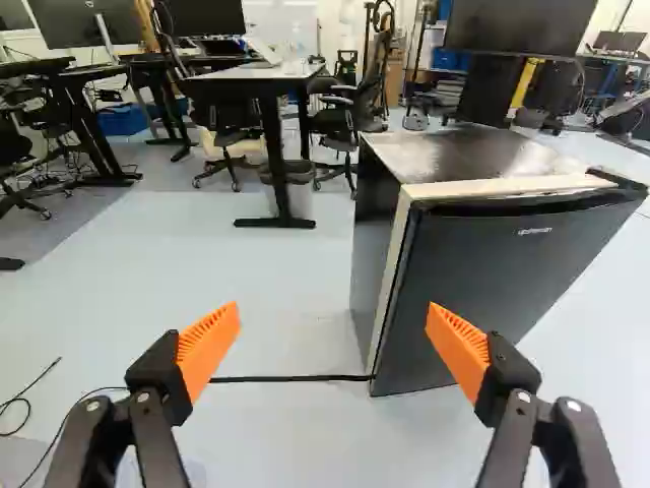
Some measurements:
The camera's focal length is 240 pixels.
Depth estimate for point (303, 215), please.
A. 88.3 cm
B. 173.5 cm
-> B
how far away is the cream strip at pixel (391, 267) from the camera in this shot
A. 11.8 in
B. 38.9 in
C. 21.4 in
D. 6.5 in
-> C
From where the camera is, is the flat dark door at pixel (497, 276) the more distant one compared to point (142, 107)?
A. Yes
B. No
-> B
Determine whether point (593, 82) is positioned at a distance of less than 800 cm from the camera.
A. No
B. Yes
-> B
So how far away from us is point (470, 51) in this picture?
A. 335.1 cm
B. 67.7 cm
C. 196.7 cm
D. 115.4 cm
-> A
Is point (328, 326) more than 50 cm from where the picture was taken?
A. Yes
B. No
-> A
